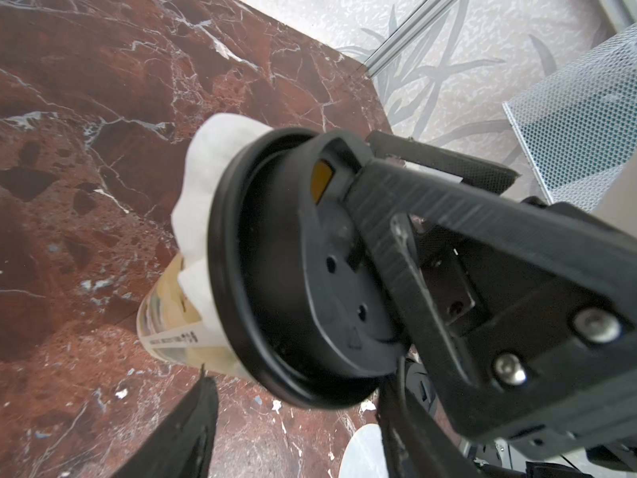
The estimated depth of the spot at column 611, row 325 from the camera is 7cm.
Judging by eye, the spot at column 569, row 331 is 7cm from the camera.
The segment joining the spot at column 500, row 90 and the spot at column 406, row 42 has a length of 24cm.
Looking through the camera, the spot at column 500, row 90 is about 59cm away.
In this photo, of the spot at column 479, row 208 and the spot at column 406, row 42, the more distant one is the spot at column 406, row 42.
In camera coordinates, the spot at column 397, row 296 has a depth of 8cm.
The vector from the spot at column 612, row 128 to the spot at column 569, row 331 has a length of 56cm.
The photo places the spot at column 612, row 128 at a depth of 44cm.
